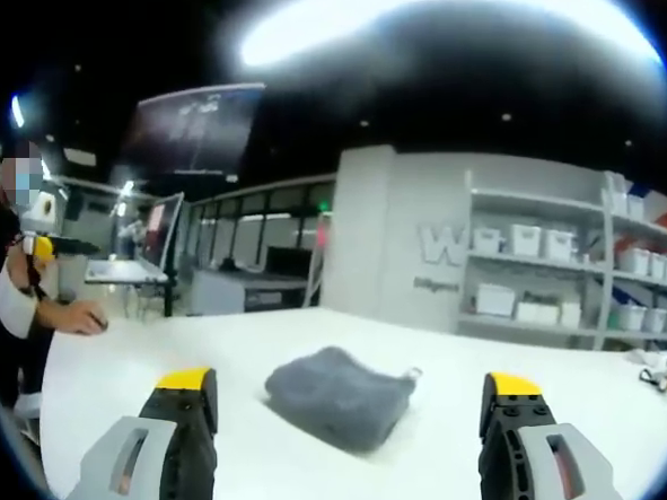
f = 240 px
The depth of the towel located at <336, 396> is 289 mm.
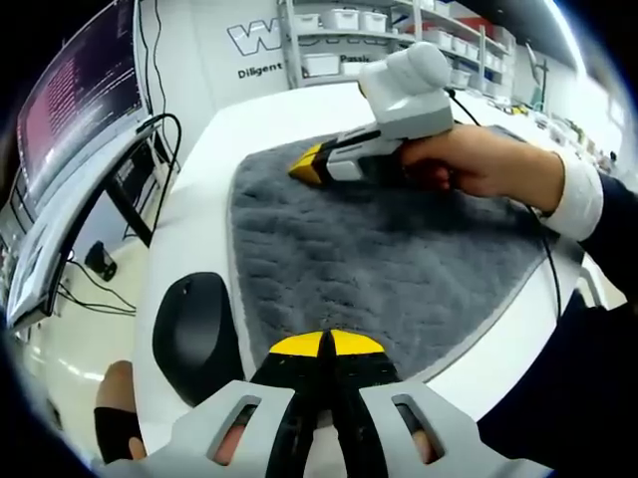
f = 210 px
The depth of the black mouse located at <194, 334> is 96 mm.
